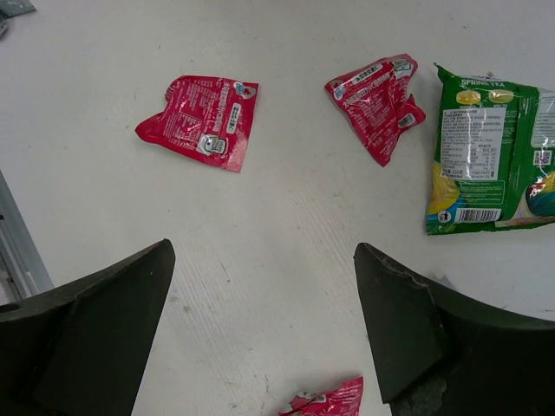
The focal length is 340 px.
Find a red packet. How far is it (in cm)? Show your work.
Position in the image: (205, 121)
Edge pixels: (186, 156), (207, 76)
Size in pixels = sqrt((207 - 186)^2 + (156 - 76)^2) = 83 px
Physical size: about 8.2 cm
Distance from the camera = focal length * physical size / size in pixels = 340 * 8.2 / 83 = 33.6 cm
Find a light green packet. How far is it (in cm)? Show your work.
Position in the image: (494, 169)
Edge pixels: (489, 230), (501, 80)
Size in pixels = sqrt((501 - 489)^2 + (230 - 80)^2) = 150 px
Physical size: about 12.9 cm
Distance from the camera = focal length * physical size / size in pixels = 340 * 12.9 / 150 = 29.2 cm
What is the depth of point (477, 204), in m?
0.295
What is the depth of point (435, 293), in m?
0.090
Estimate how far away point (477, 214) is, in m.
0.299
